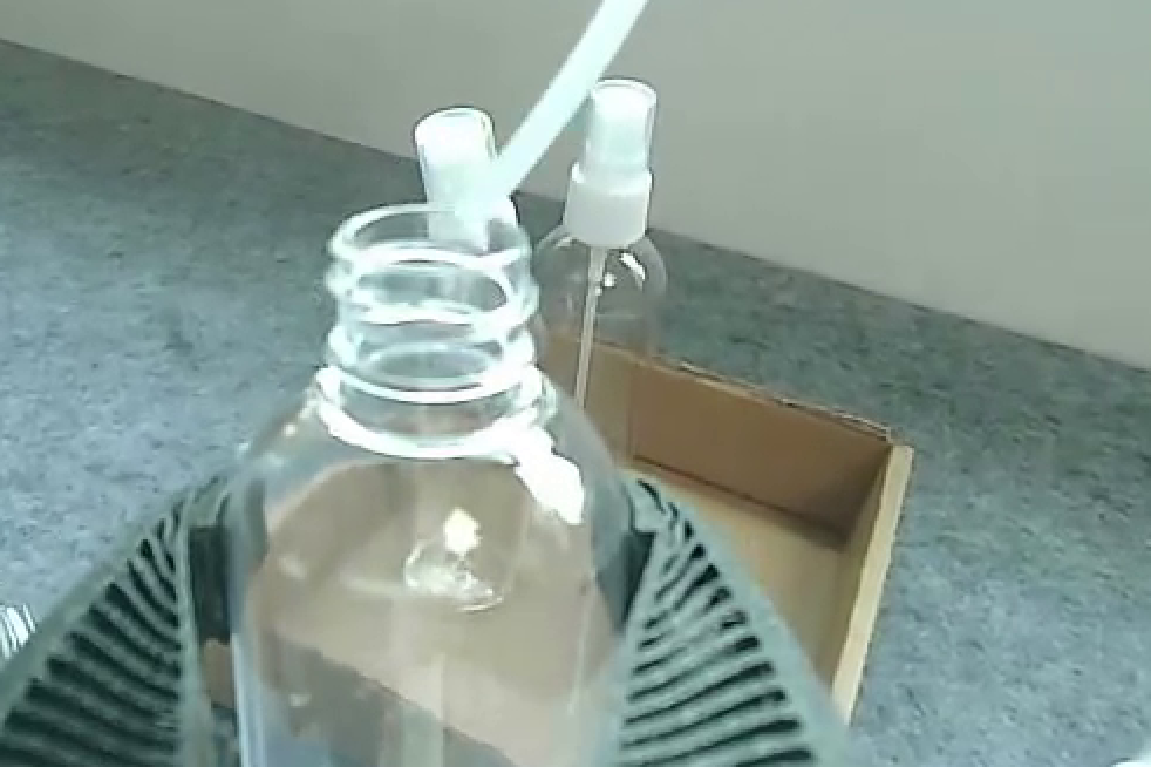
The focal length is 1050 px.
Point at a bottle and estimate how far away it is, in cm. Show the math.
Location: (427, 519)
Opposite edges: (228, 532), (627, 532)
Apparent size = 627 - 228 = 399 px
Actual size ≈ 4.2 cm
Distance from the camera = focal length × actual size / apparent size = 1050 × 4.2 / 399 = 11.1 cm
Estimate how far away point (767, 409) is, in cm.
32.8
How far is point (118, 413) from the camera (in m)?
0.370
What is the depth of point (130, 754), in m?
0.088
